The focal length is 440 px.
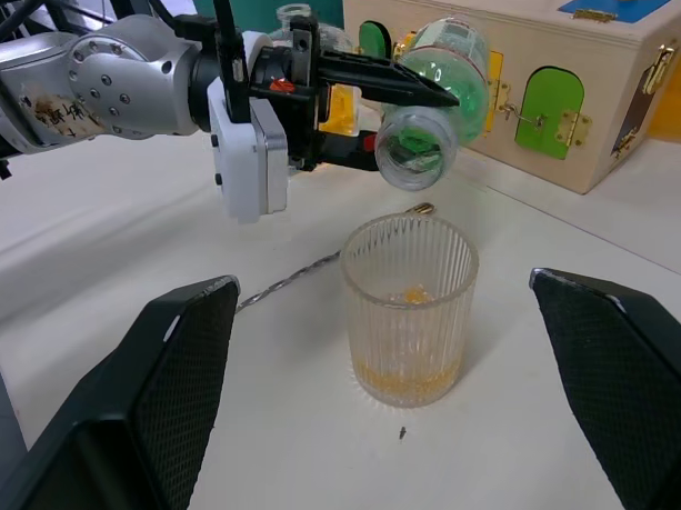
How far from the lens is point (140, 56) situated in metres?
0.22

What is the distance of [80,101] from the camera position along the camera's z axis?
0.783 feet

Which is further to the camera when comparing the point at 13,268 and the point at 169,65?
the point at 13,268

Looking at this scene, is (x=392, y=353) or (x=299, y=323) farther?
(x=299, y=323)

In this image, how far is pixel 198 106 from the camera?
9.19 inches

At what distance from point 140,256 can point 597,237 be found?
0.38 m

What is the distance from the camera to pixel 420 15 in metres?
0.42

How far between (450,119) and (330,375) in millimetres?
170

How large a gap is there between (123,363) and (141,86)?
0.21 metres

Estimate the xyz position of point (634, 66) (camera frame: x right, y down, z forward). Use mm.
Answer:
(211, -135, 307)

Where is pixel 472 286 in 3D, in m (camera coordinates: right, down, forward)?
(0.064, 0.015, 0.211)

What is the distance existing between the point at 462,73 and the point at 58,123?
23.7 centimetres

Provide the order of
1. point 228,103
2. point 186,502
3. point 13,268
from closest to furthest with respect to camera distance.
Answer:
point 186,502
point 228,103
point 13,268

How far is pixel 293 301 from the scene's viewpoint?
1.063ft

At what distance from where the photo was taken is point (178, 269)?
14.18 inches

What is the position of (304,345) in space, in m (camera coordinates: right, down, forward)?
(-0.024, 0.061, 0.296)

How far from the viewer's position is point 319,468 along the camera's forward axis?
23.6 centimetres

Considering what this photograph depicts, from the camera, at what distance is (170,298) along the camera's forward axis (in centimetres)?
7.7

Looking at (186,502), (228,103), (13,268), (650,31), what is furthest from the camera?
(13,268)

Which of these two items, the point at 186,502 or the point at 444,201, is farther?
the point at 444,201

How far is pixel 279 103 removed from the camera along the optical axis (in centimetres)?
21.3

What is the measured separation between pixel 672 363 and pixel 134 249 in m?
0.40

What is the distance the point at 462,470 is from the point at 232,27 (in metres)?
0.24
